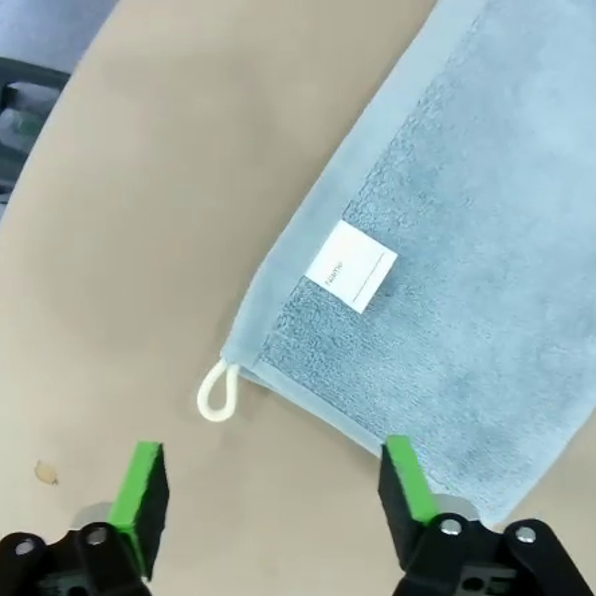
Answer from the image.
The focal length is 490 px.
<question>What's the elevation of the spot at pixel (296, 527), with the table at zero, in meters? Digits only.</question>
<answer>0.000</answer>
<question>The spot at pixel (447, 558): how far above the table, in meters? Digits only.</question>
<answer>0.148</answer>
